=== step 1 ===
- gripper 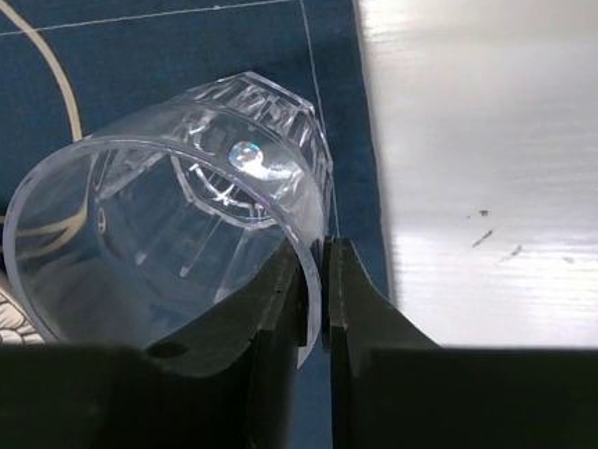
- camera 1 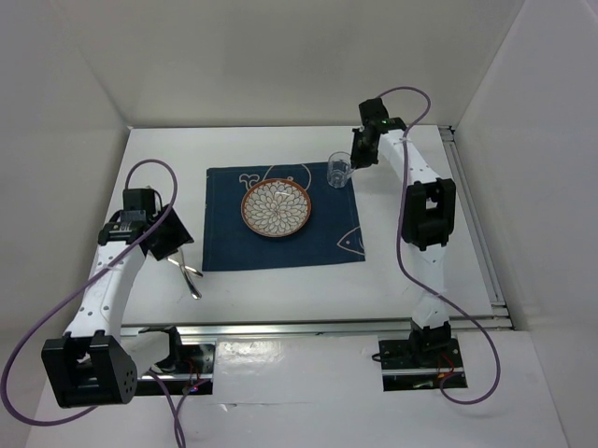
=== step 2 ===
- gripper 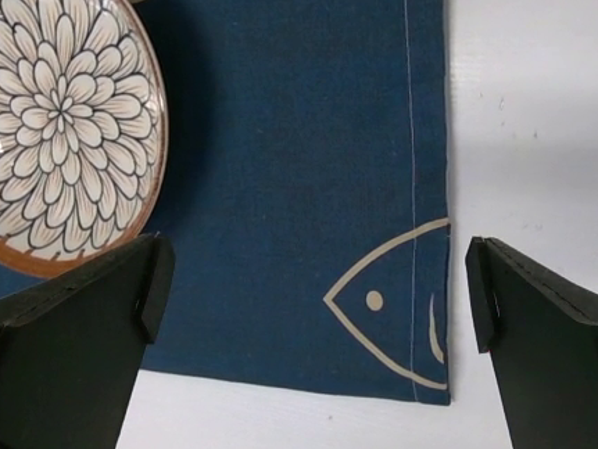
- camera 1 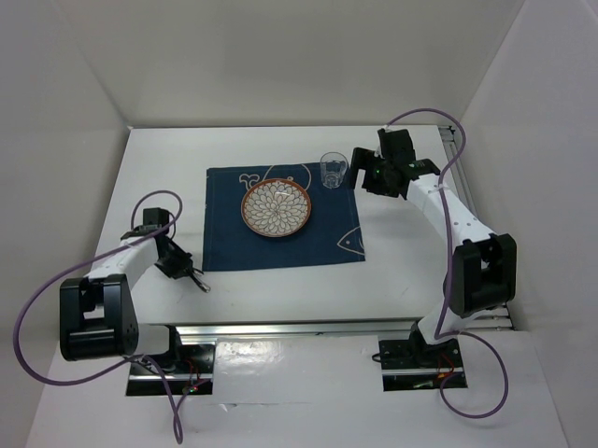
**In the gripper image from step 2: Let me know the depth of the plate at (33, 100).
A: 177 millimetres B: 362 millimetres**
B: 362 millimetres

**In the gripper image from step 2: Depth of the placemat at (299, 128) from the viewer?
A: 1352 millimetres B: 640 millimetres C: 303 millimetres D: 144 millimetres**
C: 303 millimetres

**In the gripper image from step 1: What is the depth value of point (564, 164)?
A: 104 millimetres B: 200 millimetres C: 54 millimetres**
B: 200 millimetres

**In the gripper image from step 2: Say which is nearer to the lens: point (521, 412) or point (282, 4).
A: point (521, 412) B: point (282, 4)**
A: point (521, 412)

